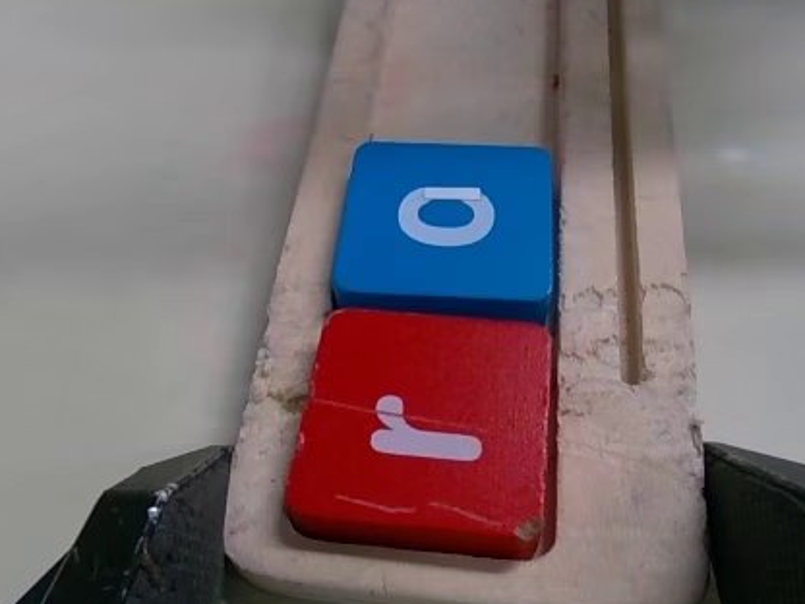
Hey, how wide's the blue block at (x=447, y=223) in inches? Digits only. 1.2
